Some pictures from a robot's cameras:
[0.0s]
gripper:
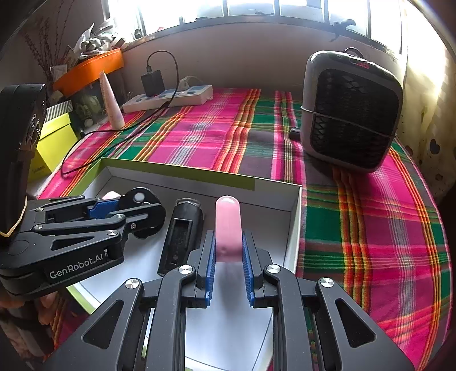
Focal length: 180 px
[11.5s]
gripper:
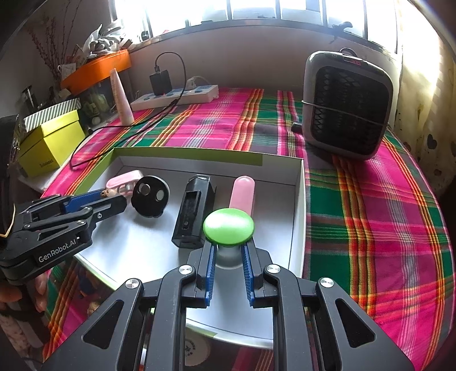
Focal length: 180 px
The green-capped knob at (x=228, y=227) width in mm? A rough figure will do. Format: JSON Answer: {"result_mm": 33}
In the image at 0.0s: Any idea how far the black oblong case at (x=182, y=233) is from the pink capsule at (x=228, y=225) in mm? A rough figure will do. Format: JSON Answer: {"result_mm": 35}
